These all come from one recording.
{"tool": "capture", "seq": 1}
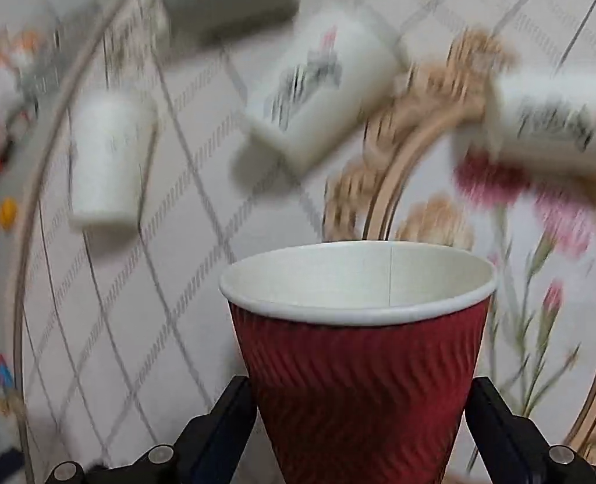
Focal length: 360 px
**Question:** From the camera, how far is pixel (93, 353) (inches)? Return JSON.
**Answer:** {"result_in": 9.6}

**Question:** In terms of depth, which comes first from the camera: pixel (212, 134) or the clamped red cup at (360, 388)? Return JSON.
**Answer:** {"result": "clamped red cup at (360, 388)"}

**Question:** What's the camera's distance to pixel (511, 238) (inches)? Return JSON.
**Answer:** {"result_in": 7.4}

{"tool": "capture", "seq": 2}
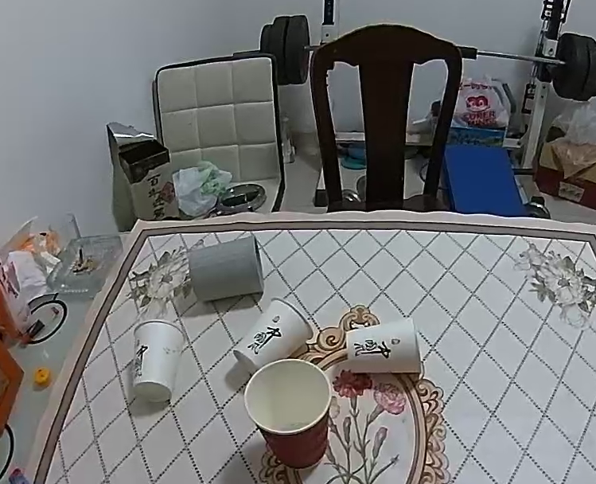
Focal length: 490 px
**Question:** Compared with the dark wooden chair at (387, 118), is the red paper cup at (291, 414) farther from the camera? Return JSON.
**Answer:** {"result": false}

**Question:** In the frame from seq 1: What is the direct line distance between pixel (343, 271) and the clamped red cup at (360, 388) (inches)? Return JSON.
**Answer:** {"result_in": 3.4}

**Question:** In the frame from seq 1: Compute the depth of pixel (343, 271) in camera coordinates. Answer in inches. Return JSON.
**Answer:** {"result_in": 6.1}

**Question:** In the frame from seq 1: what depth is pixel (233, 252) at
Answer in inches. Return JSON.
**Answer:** {"result_in": 9.1}

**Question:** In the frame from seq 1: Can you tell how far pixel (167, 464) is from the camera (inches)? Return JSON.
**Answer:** {"result_in": 2.7}

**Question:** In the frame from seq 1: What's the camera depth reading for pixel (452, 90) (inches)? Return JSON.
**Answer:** {"result_in": 8.7}

